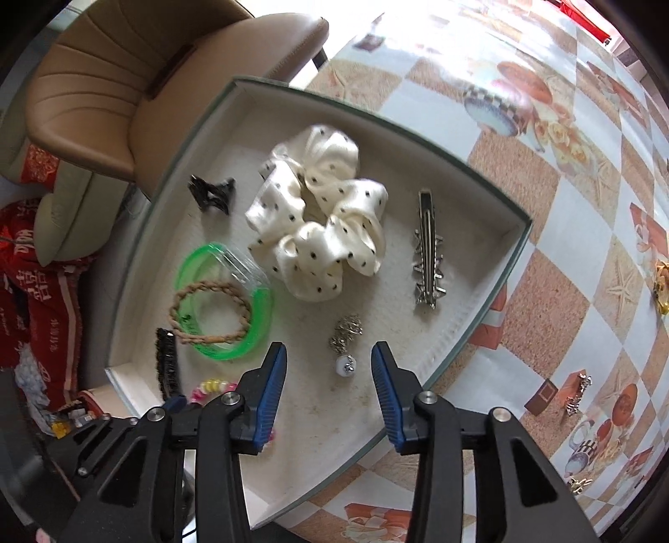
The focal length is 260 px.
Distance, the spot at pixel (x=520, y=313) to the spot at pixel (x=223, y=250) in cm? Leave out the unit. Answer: 18.6
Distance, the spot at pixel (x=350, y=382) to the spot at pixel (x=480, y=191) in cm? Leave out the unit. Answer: 12.6
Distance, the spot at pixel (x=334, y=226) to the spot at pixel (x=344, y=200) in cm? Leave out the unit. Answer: 2.9
